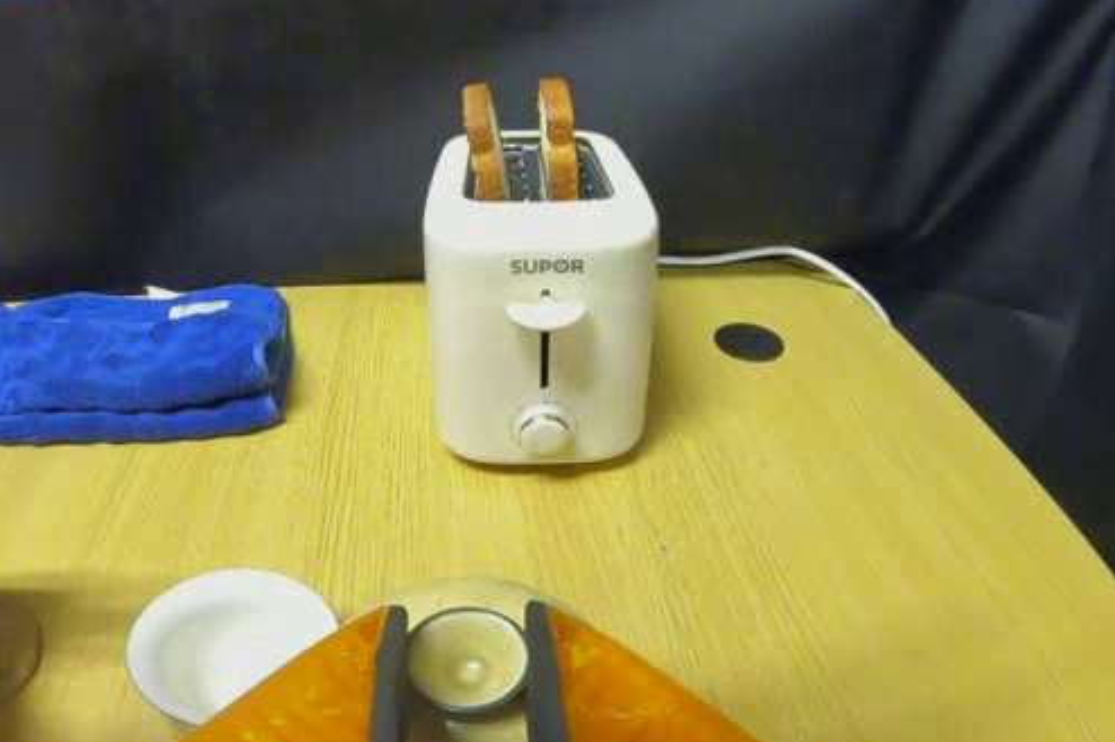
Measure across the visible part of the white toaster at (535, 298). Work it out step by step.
Actual span: about 11.4 cm
Endpoints: (430, 302), (651, 295)
Apparent span = sqrt((651 - 430)^2 + (302 - 295)^2) = 221 px
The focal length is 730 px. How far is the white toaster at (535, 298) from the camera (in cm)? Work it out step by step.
Distance from the camera = focal length * actual span / apparent span = 730 * 11.4 / 221 = 37.7 cm
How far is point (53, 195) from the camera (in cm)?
61.2
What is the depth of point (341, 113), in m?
0.586
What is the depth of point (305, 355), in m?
0.564
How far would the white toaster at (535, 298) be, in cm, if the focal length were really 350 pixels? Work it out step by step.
Distance from the camera = focal length * actual span / apparent span = 350 * 11.4 / 221 = 18.1 cm
